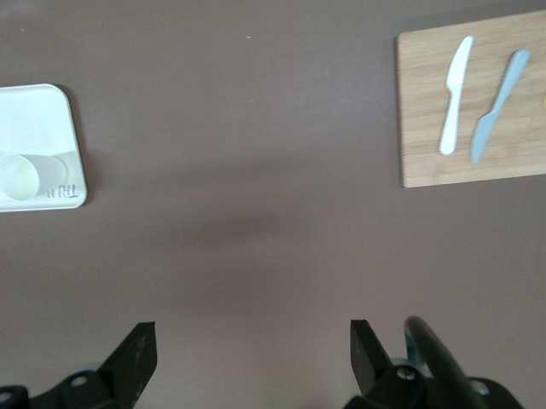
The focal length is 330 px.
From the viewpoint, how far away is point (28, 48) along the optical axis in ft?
1.820

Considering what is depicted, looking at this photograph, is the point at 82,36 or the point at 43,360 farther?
the point at 43,360

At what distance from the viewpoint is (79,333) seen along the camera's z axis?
26.87 inches

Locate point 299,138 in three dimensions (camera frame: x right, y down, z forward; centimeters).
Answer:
(4.0, -11.3, 55.4)

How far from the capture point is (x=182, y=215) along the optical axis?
0.603 m

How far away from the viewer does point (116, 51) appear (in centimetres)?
54.5

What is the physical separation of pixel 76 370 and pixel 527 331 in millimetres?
907

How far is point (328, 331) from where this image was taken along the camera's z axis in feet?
2.080

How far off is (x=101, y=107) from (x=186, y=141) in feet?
0.526

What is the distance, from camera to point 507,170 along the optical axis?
1.729 feet

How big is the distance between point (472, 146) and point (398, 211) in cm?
15.2

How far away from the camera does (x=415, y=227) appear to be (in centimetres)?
57.3

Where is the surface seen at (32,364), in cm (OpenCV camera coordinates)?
(-52.6, 34.5, 71.1)

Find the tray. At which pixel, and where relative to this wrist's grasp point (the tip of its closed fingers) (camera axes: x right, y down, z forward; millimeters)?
(52, 115), offset (-380, -219, 411)

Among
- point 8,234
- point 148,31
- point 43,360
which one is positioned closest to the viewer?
point 148,31

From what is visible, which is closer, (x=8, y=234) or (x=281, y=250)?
(x=281, y=250)

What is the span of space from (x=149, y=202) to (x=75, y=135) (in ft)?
0.576

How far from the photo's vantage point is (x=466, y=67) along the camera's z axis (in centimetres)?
49.7
